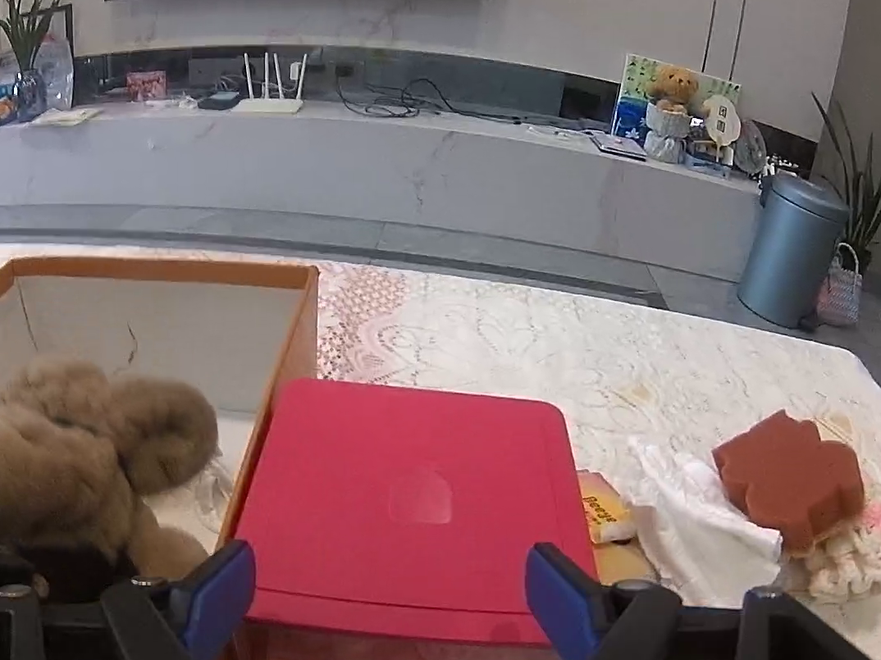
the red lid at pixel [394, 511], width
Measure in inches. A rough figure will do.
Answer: about 4 in
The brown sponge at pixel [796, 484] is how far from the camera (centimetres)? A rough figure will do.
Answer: about 28 cm
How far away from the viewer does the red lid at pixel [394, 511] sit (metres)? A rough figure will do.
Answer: about 0.19 m
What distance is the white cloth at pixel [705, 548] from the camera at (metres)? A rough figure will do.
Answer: about 0.28 m
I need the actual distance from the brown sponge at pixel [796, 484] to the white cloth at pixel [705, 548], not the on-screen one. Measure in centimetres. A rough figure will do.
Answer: about 7 cm
